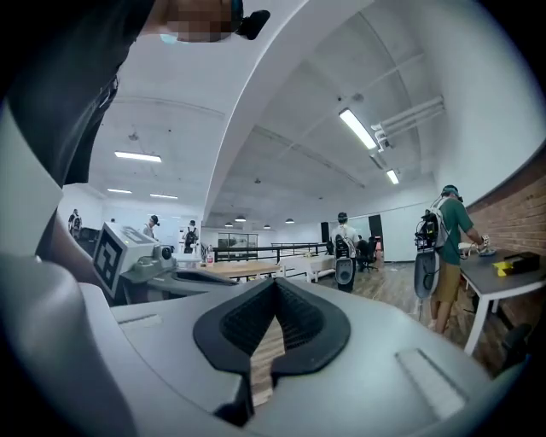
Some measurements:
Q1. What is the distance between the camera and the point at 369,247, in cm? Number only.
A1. 349.0

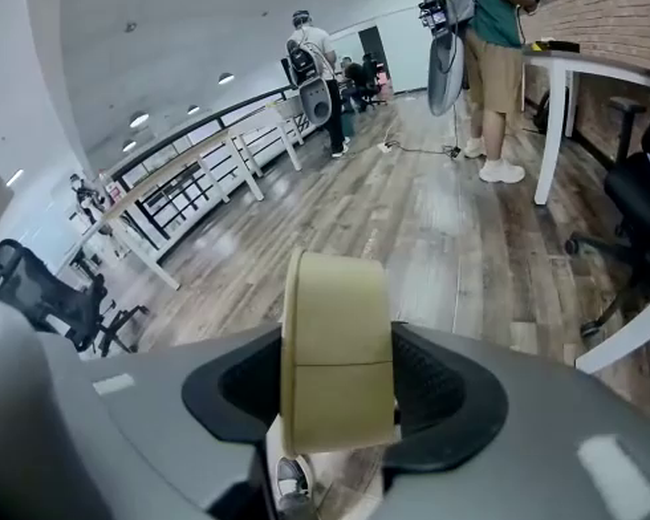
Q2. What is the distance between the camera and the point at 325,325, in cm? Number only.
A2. 9.5

